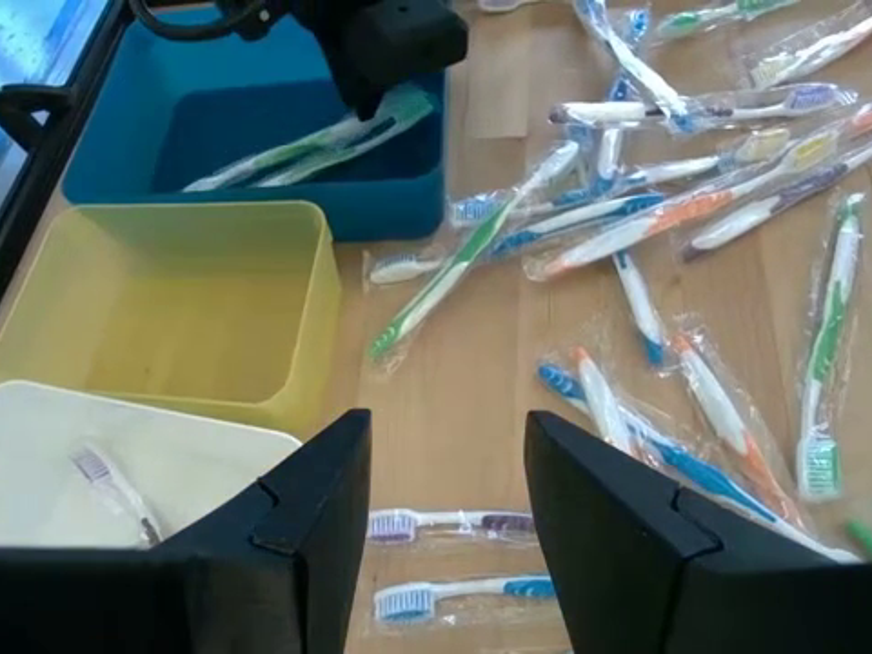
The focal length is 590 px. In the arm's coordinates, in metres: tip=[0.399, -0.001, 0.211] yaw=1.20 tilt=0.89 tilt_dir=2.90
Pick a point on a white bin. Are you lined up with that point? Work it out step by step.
White bin: pixel (26, 453)
Going straight down, the gripper lands at: (483, 585)
Offset right in the picture ≈ -0.238 m
Offset up in the picture ≈ 0.064 m
Picture right, in the arm's axes = (cos(yaw), sin(yaw)) = (cos(1.20), sin(1.20)) = (0.362, 0.932)
Picture up, in the arm's axes = (-sin(yaw), cos(yaw)) = (-0.932, 0.362)
Move = offset right × picture right + offset up × picture up = -0.238 × (0.362, 0.932) + 0.064 × (-0.932, 0.362) = (-0.146, -0.199) m
Goal = tip + move = (0.399, -0.001) + (-0.146, -0.199) = (0.253, -0.200) m
Distance to move = √((-0.146)² + (-0.199)²) = 0.247 m
Lined up (within 0.02 m)? 0.247 ≥ 0.02, so no
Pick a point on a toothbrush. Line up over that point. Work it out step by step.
Toothbrush: pixel (104, 482)
Going straight down, the gripper lands at: (483, 585)
Offset right in the picture ≈ -0.212 m
Offset up in the picture ≈ 0.057 m
Picture right, in the arm's axes = (cos(yaw), sin(yaw)) = (cos(1.20), sin(1.20)) = (0.362, 0.932)
Picture up, in the arm's axes = (-sin(yaw), cos(yaw)) = (-0.932, 0.362)
Move = offset right × picture right + offset up × picture up = -0.212 × (0.362, 0.932) + 0.057 × (-0.932, 0.362) = (-0.130, -0.177) m
Goal = tip + move = (0.399, -0.001) + (-0.130, -0.177) = (0.269, -0.178) m
Distance to move = √((-0.130)² + (-0.177)²) = 0.220 m
Lined up already (within 0.02 m)? 0.220 ≥ 0.02, so no
